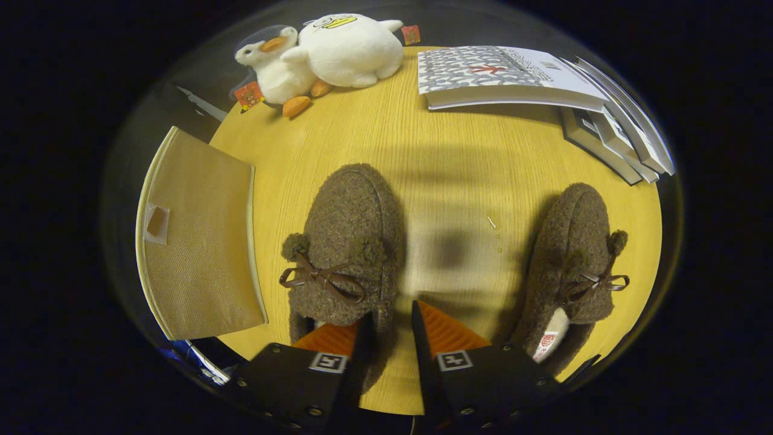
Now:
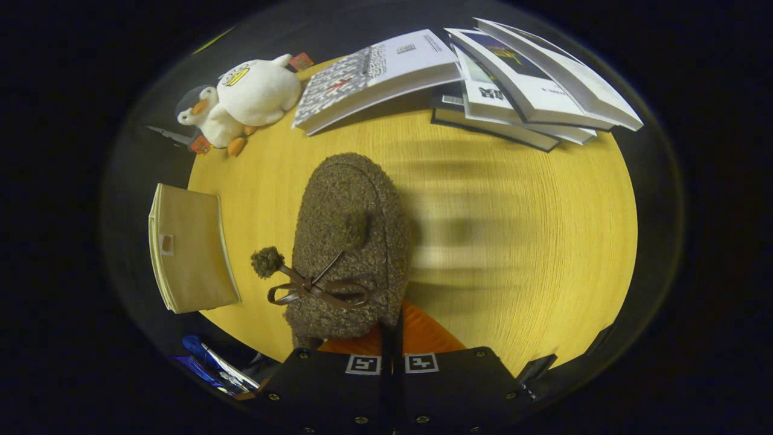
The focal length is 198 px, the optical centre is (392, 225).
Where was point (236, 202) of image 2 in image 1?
[285, 178]
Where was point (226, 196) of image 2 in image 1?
[265, 168]
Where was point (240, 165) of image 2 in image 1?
[297, 132]
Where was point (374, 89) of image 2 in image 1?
[545, 90]
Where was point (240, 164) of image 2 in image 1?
[297, 129]
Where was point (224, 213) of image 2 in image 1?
[259, 193]
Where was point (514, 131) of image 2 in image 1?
[621, 165]
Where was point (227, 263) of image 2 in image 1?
[252, 267]
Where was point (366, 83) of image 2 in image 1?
[538, 82]
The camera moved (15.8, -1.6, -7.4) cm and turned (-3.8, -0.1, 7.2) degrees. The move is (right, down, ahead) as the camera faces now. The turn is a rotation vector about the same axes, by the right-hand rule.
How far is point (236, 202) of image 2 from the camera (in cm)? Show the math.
Same point in image 1: (285, 178)
Lens distortion: too large to triangulate
Depth by eye ≈ 30.3 cm
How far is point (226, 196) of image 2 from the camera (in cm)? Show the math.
Same point in image 1: (265, 168)
Lens distortion: too large to triangulate
Depth by eye ≈ 31.4 cm
